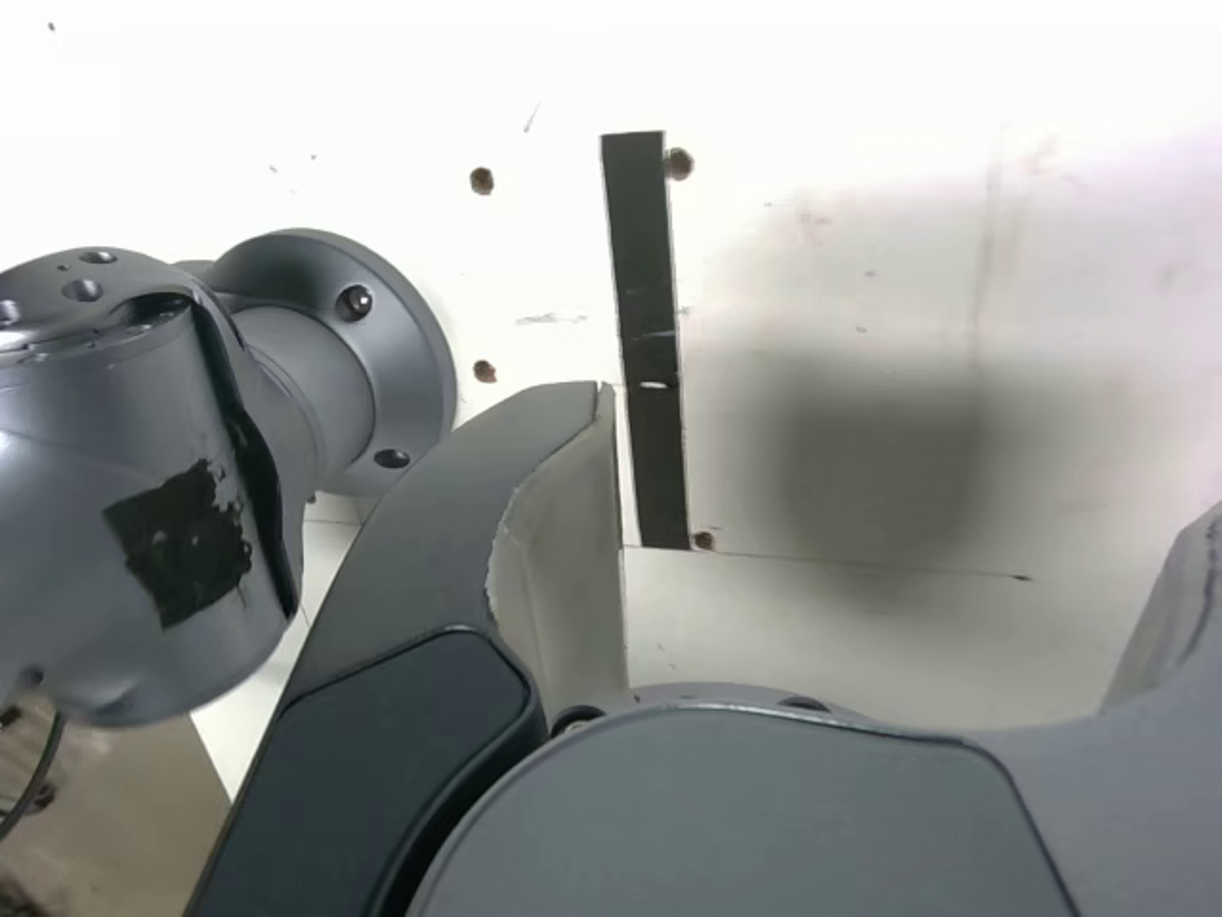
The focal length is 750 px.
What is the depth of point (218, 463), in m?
0.194
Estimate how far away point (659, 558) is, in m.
0.294
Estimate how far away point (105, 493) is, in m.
0.168
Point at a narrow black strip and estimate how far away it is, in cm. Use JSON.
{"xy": [648, 325], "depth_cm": 24.9}
